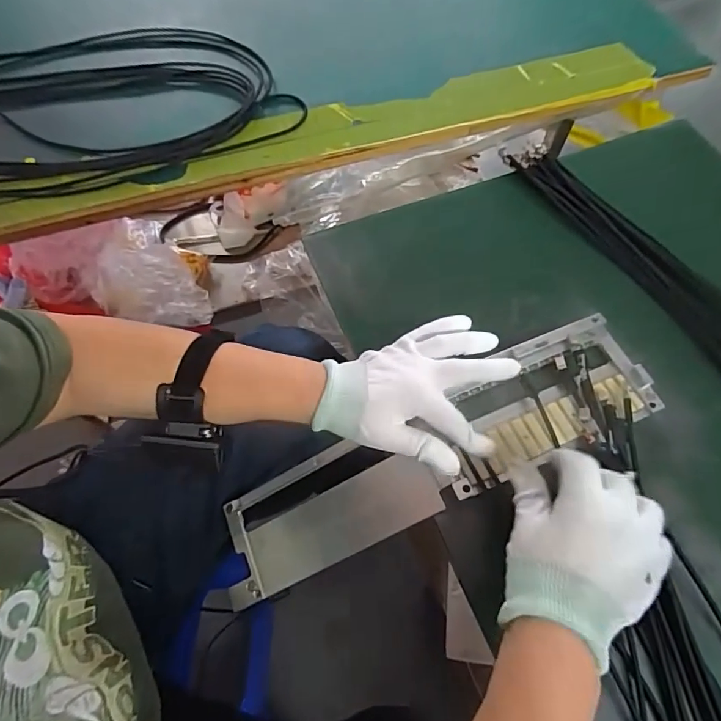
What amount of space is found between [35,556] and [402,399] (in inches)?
10.28

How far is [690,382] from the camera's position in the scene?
1.363 feet

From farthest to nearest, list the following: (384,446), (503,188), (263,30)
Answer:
(263,30)
(503,188)
(384,446)

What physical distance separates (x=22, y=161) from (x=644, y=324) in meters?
0.672

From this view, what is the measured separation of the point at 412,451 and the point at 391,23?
0.654 metres

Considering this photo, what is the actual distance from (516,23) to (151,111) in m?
0.547

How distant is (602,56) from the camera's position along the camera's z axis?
0.614 meters

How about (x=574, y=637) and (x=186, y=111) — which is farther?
(x=186, y=111)

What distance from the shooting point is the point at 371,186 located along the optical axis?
24.75 inches

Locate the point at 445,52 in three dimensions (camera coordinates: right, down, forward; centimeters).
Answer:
(12.5, -45.5, 68.6)

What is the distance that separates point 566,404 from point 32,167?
23.64 inches

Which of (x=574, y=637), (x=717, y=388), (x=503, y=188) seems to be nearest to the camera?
(x=574, y=637)

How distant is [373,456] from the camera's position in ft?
1.279

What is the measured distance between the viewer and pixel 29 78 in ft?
1.908

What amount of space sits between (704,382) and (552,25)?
57.8 cm

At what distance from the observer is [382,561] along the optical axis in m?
1.006

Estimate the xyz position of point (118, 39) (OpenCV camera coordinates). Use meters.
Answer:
(-0.322, -0.427, 0.617)

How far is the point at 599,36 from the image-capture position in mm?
666

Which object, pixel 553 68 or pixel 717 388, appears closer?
pixel 717 388

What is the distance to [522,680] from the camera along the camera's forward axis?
26.0 cm

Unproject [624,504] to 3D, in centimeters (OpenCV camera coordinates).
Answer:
(16.6, 9.1, 29.3)

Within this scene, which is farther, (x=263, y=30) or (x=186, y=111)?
(x=263, y=30)

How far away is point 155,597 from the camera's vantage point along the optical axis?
0.461 meters
